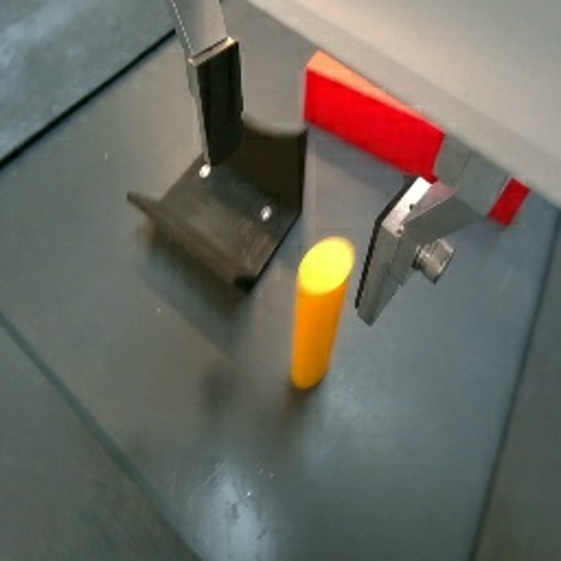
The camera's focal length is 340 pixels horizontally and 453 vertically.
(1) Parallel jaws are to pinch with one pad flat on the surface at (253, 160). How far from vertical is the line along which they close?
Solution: Approximately 87°.
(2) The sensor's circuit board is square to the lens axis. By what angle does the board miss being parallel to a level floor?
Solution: Approximately 34°.
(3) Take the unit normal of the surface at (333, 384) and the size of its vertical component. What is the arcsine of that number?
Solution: Approximately 90°.
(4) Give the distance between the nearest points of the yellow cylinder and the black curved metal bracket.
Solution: Approximately 2.3 inches.
